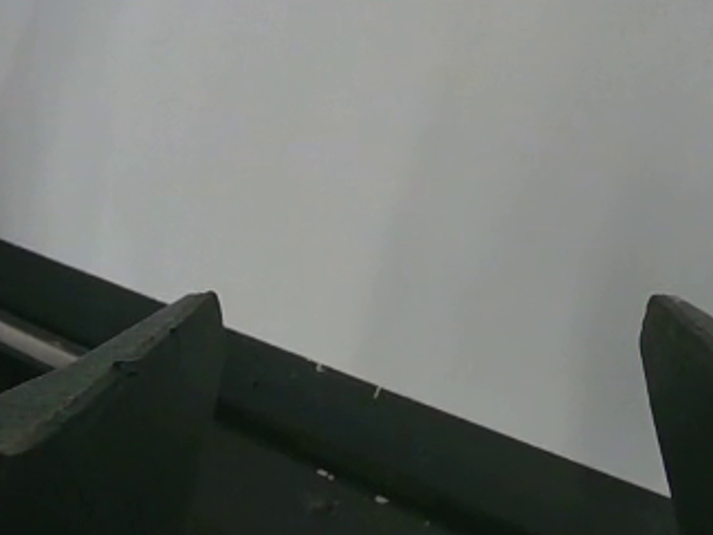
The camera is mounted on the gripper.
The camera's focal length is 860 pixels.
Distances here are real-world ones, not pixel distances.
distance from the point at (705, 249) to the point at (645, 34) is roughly 9 centimeters
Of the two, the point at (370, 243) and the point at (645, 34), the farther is the point at (370, 243).
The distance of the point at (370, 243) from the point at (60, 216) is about 19 centimeters.
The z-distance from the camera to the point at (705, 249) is 30 centimeters.
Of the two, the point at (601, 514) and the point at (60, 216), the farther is the point at (60, 216).
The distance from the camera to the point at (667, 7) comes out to 32 centimeters.
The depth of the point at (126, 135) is 46 centimeters.
